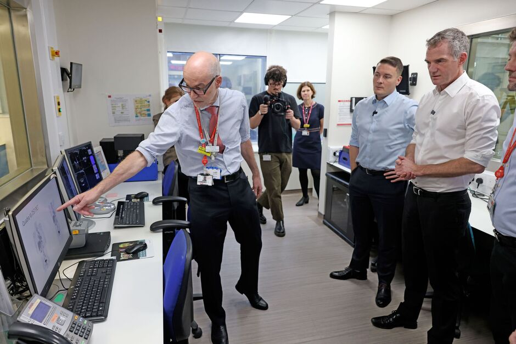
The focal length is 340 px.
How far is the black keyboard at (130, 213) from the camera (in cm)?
221.3
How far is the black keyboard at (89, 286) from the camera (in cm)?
136.9
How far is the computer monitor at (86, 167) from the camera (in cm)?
231.5
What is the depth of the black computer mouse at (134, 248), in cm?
173.3
